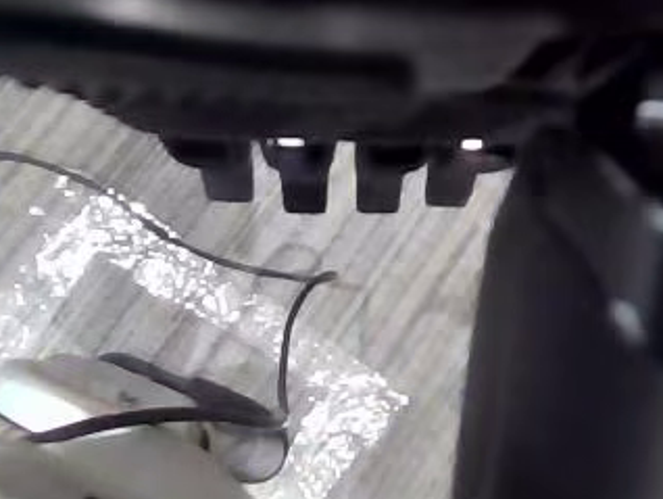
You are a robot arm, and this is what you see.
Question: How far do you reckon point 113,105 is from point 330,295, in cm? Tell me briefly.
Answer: A straight line from point 113,105 to point 330,295 would be 61.7cm long.

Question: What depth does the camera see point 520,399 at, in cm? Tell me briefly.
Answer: In camera coordinates, point 520,399 has a depth of 6.6cm.

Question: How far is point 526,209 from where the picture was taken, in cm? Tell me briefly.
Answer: The estimated depth of point 526,209 from the camera is 6.6cm.

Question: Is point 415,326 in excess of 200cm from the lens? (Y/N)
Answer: N

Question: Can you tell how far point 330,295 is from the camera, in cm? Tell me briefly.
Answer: The range from the camera to point 330,295 is 68.3cm.

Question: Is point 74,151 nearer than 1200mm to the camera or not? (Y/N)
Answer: Y

